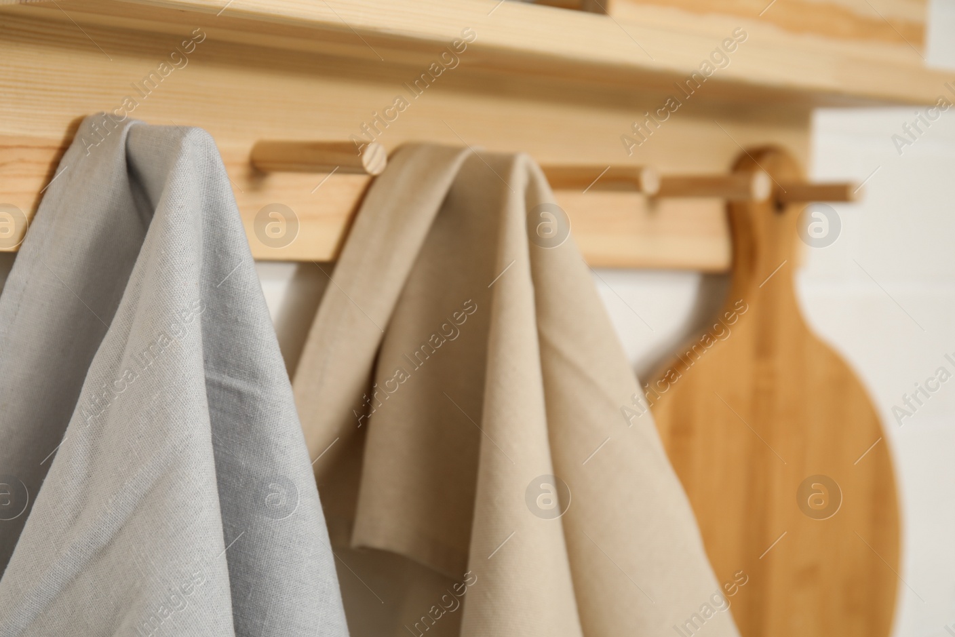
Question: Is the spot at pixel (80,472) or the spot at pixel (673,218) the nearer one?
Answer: the spot at pixel (80,472)

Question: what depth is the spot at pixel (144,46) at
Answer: about 52.0 cm

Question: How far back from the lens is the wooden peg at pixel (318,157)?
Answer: about 51.3 cm

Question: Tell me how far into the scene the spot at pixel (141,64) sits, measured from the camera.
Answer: about 52.2 cm

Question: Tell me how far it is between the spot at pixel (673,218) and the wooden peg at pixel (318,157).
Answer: about 24.1 cm

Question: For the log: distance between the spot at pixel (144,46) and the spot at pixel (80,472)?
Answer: about 17.4 cm

